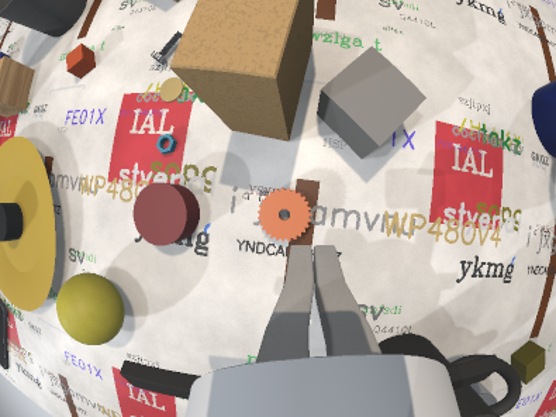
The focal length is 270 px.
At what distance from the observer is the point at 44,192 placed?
0.185m

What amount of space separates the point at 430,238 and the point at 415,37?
0.158m

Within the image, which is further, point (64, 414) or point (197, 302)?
point (64, 414)

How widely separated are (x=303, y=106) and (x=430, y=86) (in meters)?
0.100

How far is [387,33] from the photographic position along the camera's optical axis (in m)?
0.170

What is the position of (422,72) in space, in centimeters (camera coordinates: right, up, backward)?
(11.0, 10.3, -16.9)

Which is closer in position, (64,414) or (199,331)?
(199,331)

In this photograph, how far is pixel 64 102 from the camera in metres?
0.196

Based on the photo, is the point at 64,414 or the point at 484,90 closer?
the point at 484,90

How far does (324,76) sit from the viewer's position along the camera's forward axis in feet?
0.575

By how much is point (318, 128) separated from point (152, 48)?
0.516 ft

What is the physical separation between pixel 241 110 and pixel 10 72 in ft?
0.963

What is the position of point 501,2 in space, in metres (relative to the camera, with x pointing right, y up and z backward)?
(0.234, 0.217, -0.156)

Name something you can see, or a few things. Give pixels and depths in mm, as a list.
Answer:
- ball (90, 309): 145 mm
- block (368, 102): 131 mm
- bolt (166, 48): 176 mm
- gear (273, 214): 165 mm
- box (252, 35): 82 mm
- cylinder (165, 213): 163 mm

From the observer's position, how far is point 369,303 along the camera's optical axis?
0.176 metres

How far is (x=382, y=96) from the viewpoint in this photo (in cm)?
13.1

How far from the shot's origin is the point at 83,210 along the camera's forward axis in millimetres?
194

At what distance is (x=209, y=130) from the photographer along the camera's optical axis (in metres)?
0.183
